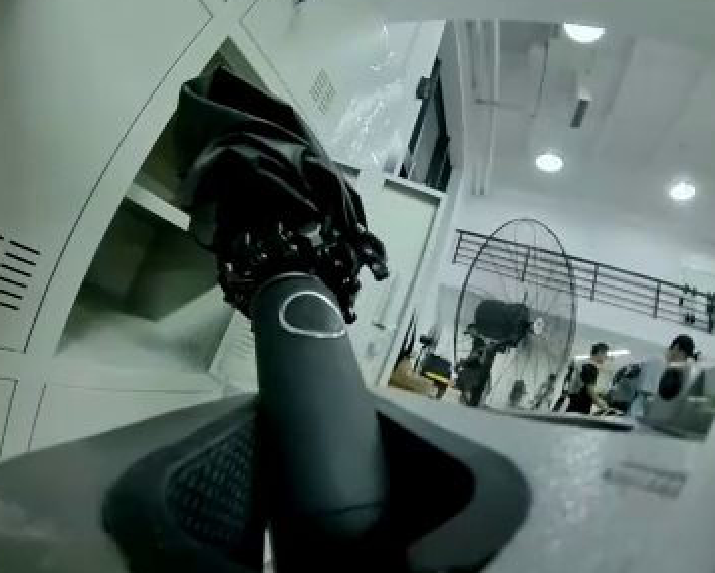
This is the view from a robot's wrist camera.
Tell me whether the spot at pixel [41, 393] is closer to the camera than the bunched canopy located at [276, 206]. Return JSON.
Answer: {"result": false}
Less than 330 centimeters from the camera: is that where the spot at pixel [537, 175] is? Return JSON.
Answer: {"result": false}
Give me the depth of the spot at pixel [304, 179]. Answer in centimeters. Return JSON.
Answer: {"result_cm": 11.1}
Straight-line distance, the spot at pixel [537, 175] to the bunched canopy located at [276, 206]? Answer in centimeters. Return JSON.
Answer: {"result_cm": 605.2}
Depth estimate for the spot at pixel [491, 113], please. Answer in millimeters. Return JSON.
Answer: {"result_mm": 4077}
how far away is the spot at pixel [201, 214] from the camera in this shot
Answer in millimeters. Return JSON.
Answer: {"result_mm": 107}
